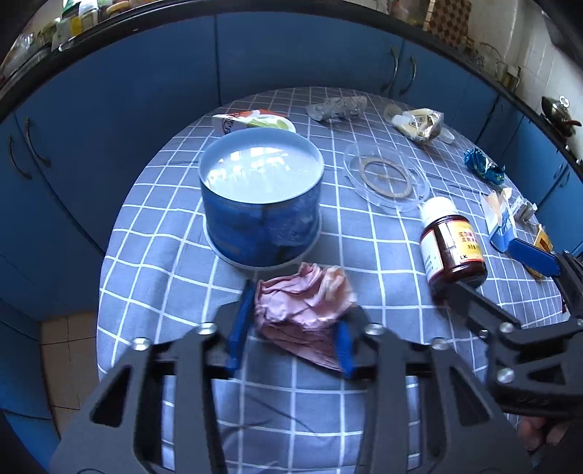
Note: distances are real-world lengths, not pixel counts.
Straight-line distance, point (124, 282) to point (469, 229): 239 mm.
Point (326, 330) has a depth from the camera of 101 mm.
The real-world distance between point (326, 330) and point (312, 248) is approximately 61 mm.
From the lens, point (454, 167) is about 235 mm away.
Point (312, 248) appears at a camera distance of 149 mm.
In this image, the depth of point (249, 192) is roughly 107 mm.
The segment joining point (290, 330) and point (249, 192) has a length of 72 mm.
